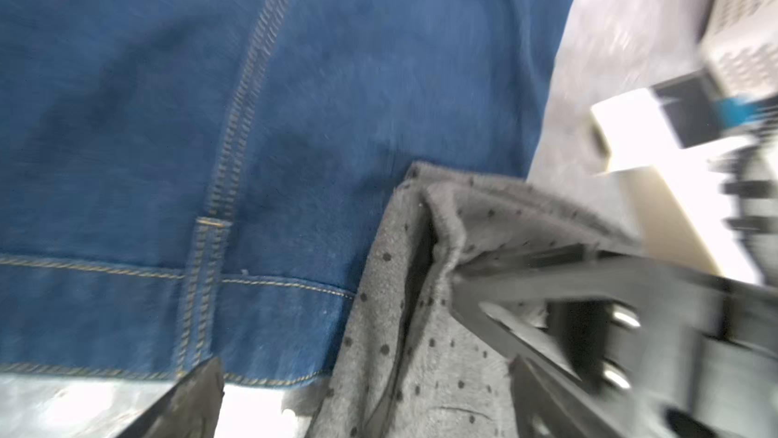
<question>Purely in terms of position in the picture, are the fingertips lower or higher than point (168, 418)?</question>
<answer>higher</answer>
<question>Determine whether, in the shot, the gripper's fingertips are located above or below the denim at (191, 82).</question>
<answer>below</answer>
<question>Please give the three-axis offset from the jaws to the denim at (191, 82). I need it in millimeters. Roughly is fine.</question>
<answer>left by 77 mm, up by 66 mm, forward by 82 mm</answer>
